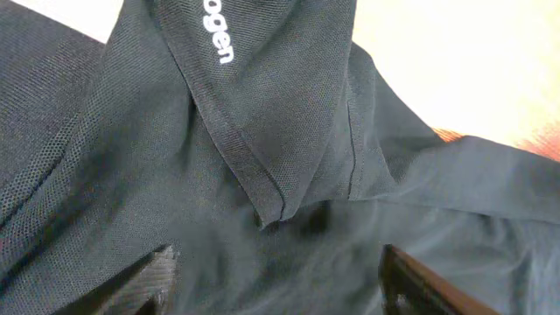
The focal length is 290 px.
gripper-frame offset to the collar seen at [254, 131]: 1 in left, then 1 in up, then 3 in forward
